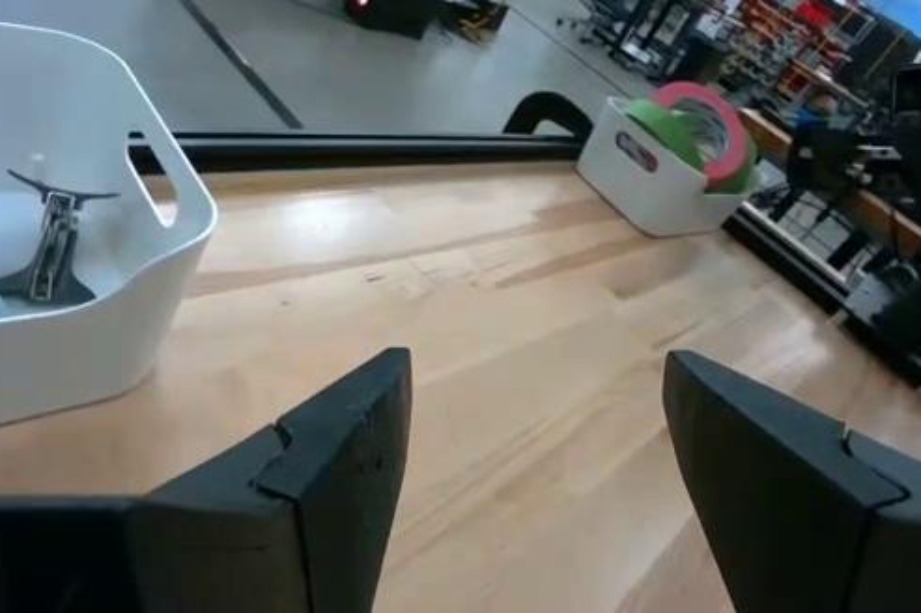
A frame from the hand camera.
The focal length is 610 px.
How far should the end effector advance along its axis to be level with the staple removers at (56, 242) (centimeters)?
Answer: 14.9 cm
Compared with the jaws, is the staple removers at (56, 242) on the left or the right?
Answer: left
